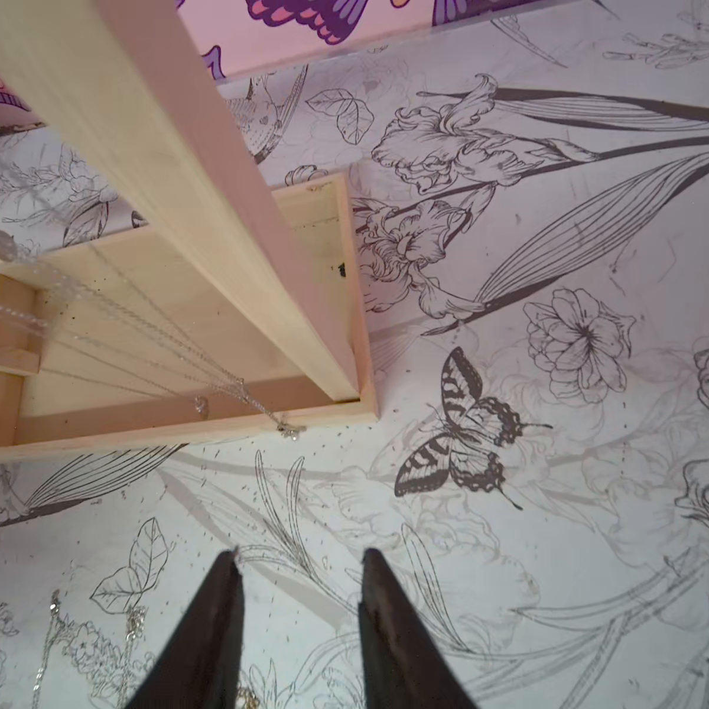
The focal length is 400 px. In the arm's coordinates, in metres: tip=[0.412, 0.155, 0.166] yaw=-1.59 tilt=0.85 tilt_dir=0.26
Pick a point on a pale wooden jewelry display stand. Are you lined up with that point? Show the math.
Pale wooden jewelry display stand: at (241, 262)
Going straight down, the gripper lands at: (376, 532)
Gap right in the picture ≈ -0.004 m
Gap up in the picture ≈ 0.063 m
Picture right, in the arm's axes = (cos(yaw), sin(yaw)) = (cos(-1.59), sin(-1.59)) = (-0.019, -1.000)
Picture up, in the arm's axes = (-sin(yaw), cos(yaw)) = (1.000, -0.019)
Move = gap right * picture right + gap up * picture up = -0.004 * (-0.019, -1.000) + 0.063 * (1.000, -0.019) = (0.063, 0.003) m
Target = tip + move = (0.412, 0.155) + (0.063, 0.003) = (0.475, 0.158) m
Length of the move = sqrt(0.063^2 + 0.003^2) = 0.063 m
Lined up (within 0.02 m)? 0.063 >= 0.02, so no
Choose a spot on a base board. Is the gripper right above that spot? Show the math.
Base board: at (41, 415)
Going straight down, the gripper lands at: (376, 532)
Gap right in the picture ≈ -0.268 m
Gap up in the picture ≈ 0.077 m
Picture right, in the arm's axes = (cos(yaw), sin(yaw)) = (cos(-1.59), sin(-1.59)) = (-0.019, -1.000)
Picture up, in the arm's axes = (-sin(yaw), cos(yaw)) = (1.000, -0.019)
Move = gap right * picture right + gap up * picture up = -0.268 * (-0.019, -1.000) + 0.077 * (1.000, -0.019) = (0.082, 0.267) m
Target = tip + move = (0.412, 0.155) + (0.082, 0.267) = (0.494, 0.422) m
Length of the move = sqrt(0.082^2 + 0.267^2) = 0.279 m
Lined up (within 0.02 m)? 0.279 >= 0.02, so no
